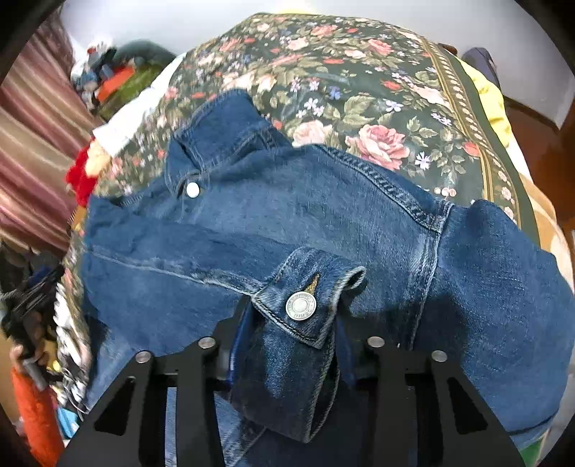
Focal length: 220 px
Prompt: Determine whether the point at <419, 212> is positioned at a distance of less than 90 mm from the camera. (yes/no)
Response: No.

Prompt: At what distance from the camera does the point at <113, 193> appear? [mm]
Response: 343

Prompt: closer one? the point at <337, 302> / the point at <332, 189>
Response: point at <337, 302>

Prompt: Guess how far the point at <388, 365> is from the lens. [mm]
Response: 61

